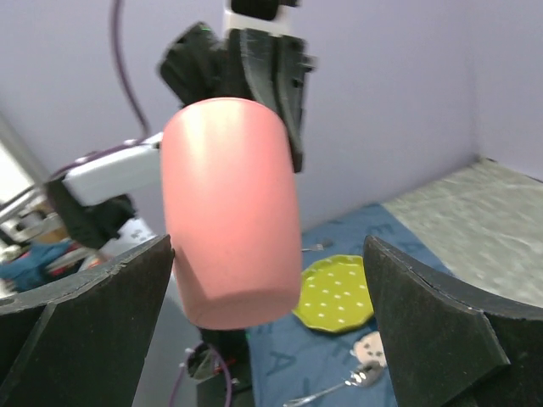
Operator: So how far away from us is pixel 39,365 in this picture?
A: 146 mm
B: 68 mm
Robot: B
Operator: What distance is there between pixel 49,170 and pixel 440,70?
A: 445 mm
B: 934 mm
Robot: B
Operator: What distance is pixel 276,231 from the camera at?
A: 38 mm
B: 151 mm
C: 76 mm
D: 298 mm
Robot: B
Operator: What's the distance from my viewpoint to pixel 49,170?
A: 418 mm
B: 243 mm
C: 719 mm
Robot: C
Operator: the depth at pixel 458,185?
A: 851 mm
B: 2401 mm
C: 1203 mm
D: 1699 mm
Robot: A
